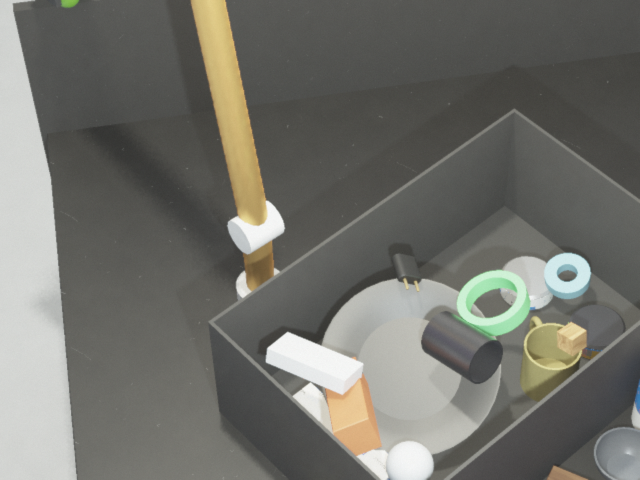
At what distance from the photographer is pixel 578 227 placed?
2468mm

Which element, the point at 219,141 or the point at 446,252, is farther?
the point at 219,141

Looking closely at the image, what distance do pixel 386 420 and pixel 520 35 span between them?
0.800 m

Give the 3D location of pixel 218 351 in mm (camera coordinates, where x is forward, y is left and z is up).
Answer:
(2222, 141, -155)

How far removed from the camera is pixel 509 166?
2.526 m

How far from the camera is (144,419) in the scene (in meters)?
2.353

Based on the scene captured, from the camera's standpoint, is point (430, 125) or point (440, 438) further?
point (430, 125)

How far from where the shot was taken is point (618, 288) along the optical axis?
2.473m

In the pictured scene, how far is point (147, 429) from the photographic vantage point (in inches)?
92.21

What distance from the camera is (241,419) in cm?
230.1

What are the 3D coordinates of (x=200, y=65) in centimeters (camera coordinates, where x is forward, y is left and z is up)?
(267.1, 19.9, 29.1)

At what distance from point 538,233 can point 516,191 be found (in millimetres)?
77

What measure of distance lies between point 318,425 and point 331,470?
0.085 m

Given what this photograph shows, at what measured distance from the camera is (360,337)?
2323 millimetres

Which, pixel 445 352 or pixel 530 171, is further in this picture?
pixel 530 171

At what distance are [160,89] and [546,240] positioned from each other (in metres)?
0.694

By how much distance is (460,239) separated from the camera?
255.7cm
